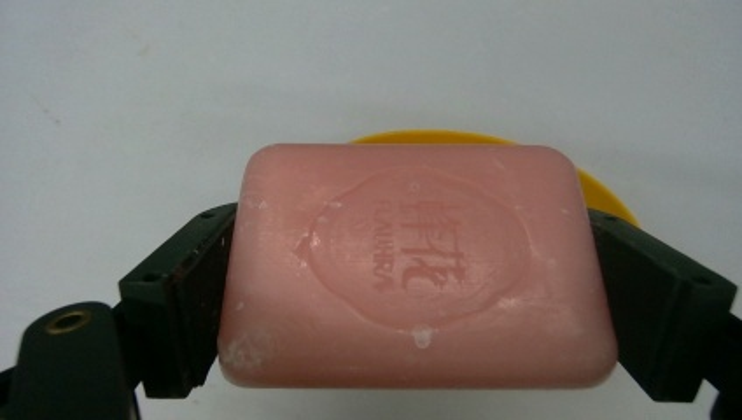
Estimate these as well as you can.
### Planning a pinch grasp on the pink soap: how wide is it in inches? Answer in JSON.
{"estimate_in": 1.9}

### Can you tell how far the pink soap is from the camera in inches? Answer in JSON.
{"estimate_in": 2.8}

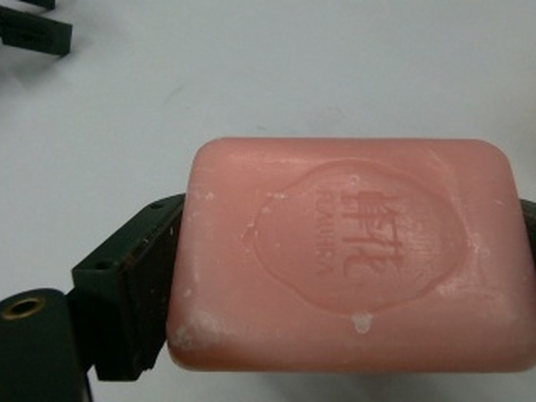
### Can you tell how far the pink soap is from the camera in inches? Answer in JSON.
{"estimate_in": 2.8}

